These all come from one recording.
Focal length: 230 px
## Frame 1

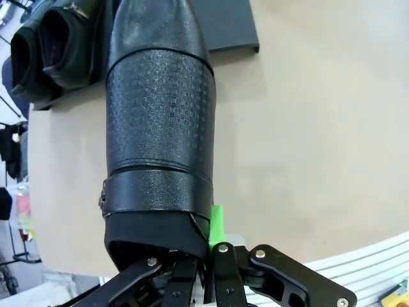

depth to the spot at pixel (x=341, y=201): 32.7 centimetres
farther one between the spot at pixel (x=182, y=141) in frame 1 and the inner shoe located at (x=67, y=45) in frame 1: the inner shoe located at (x=67, y=45) in frame 1
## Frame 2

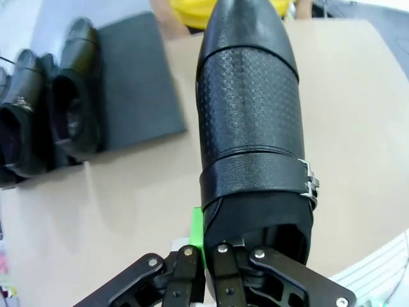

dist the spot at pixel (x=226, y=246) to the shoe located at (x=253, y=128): 6.4 centimetres
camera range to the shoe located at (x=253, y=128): 12.5 centimetres
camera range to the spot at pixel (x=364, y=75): 47.7 centimetres
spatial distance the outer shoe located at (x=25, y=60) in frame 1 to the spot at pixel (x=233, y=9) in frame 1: 35.3 centimetres
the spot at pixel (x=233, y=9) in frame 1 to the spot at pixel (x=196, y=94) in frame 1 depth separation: 18.8 centimetres
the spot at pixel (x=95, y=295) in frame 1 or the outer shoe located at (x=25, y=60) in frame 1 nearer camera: the spot at pixel (x=95, y=295) in frame 1
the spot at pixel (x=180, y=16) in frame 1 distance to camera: 12.3 centimetres
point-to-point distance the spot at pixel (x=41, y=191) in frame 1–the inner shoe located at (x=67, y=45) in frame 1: 32.9 centimetres
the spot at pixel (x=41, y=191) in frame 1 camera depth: 42.1 centimetres
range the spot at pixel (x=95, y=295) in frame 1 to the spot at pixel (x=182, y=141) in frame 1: 8.5 centimetres
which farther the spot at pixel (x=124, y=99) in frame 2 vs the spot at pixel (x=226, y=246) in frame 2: the spot at pixel (x=124, y=99) in frame 2
